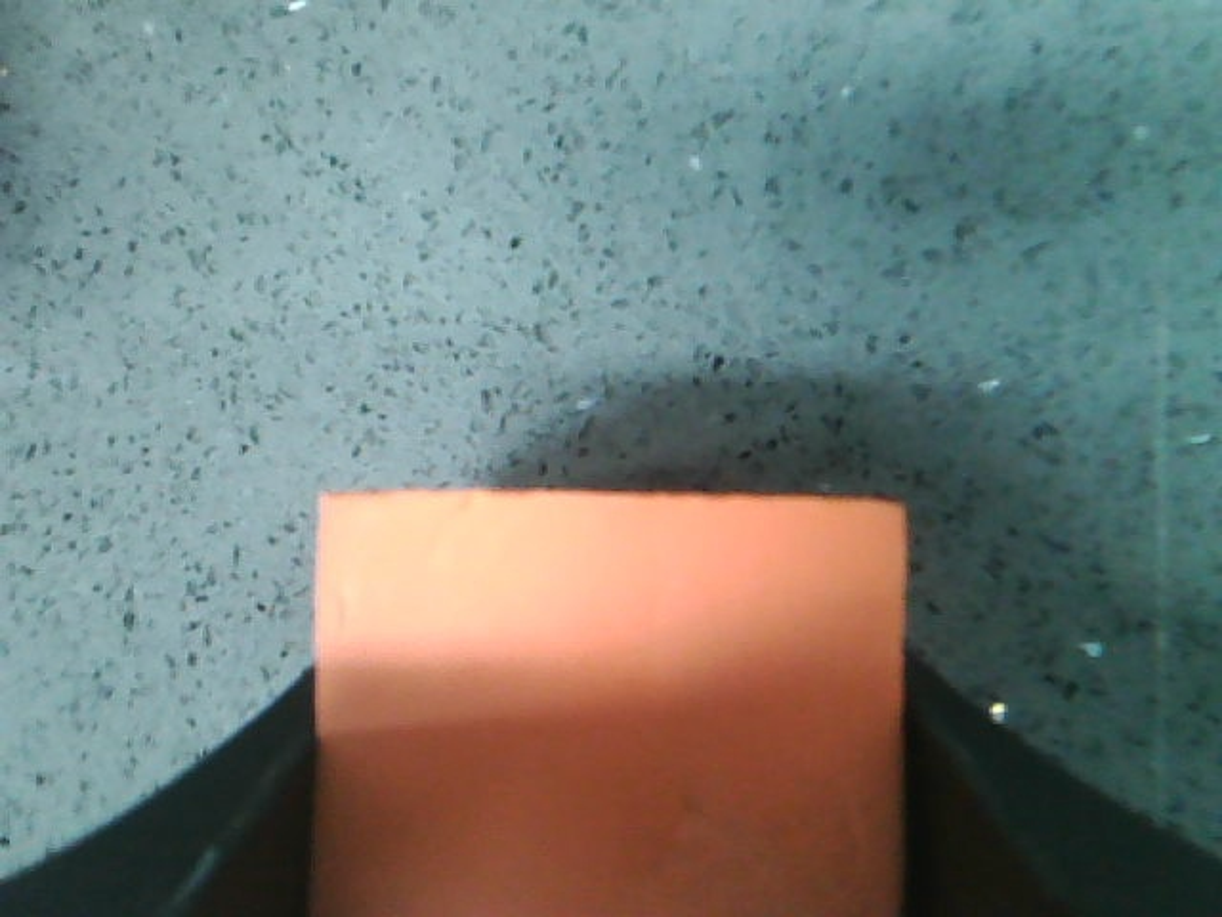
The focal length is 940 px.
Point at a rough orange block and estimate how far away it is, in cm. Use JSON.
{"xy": [600, 705], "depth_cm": 8.7}
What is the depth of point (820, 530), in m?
0.09
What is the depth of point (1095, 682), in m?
0.15
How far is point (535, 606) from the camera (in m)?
0.09
